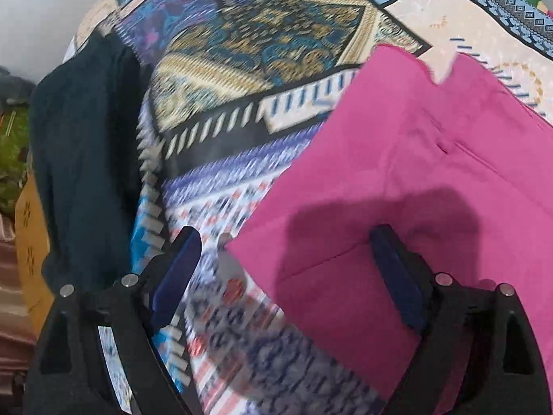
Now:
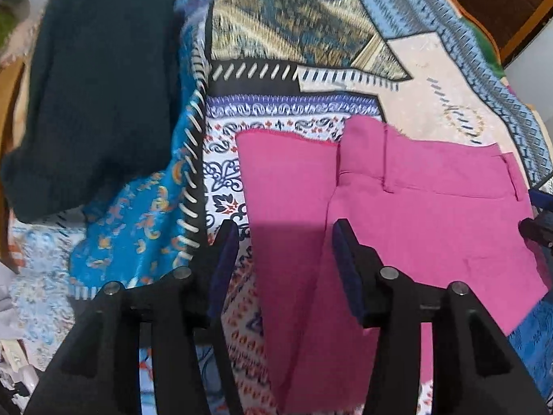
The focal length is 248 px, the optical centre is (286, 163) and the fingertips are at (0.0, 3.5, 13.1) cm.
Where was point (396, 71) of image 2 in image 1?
[407, 44]
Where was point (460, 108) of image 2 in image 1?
[505, 67]
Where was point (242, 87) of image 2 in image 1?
[199, 156]
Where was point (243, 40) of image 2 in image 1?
[191, 93]
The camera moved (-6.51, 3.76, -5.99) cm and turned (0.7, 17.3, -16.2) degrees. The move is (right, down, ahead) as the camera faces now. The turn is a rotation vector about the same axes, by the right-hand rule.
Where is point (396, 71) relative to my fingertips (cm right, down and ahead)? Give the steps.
Match in image 1: (407, 44)
Lens distortion: too large to triangulate
Depth by eye: about 28.1 cm
Right of the camera: about 14.2 cm
Down from the camera: about -11.8 cm
Offset = (right, down, depth) - fingertips = (14.2, -11.8, 28.1) - (0.0, 3.5, 13.1) = (14.2, -15.3, 15.0) cm
Between the fingers? no
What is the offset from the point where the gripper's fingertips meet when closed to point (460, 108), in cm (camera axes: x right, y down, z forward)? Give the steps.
Match in image 1: (505, 67)
Lens distortion: too large to triangulate
Depth by eye: about 24.3 cm
Right of the camera: about 21.4 cm
Down from the camera: about -6.7 cm
Offset = (right, down, depth) - fingertips = (21.4, -6.7, 24.3) - (0.0, 3.5, 13.1) = (21.4, -10.2, 11.2) cm
Between the fingers? no
